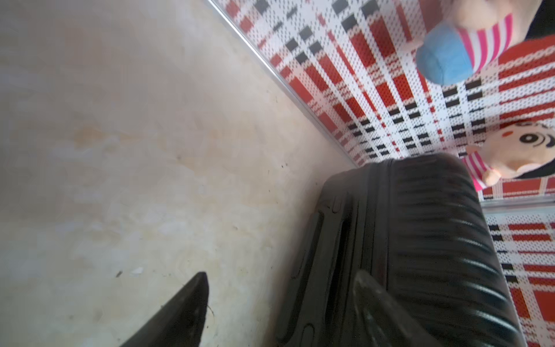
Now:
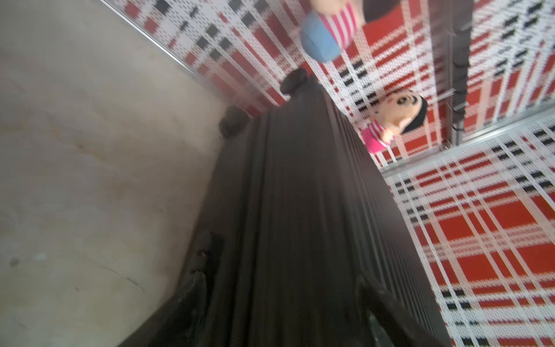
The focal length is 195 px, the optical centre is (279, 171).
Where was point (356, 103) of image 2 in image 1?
[453, 128]
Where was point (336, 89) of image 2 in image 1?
[432, 109]
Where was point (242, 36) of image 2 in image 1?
[337, 41]
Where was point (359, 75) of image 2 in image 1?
[469, 97]
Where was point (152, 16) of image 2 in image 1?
[249, 15]
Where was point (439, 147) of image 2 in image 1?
[553, 197]
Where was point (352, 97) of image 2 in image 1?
[450, 120]
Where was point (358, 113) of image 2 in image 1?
[451, 139]
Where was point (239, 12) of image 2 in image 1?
[341, 15]
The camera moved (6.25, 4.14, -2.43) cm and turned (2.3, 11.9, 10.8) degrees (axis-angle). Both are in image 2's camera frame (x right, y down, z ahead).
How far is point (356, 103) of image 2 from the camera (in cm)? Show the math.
Same point in image 1: (453, 128)
Lens distortion: small
Without the rotation = (453, 128) rotated by (-2.3, -11.9, -10.8) degrees = (382, 118)
Parallax in x = 382 - 356 = 26 px
Pixels from centre = 382 - 279 = 103 px
Depth = (focal length * move right - pixels from centre * move ahead) / parallax = (195 * 6.25 - 103 * (-2.43)) / 26 = (1218.75 - (-250.29)) / 26 = 1469.04 / 26 = 56.5 cm
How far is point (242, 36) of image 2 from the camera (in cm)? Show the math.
Same point in image 1: (337, 41)
Lens distortion: small, but non-square pixels can throw off triangulation
Estimated depth ≈ 39.2 cm
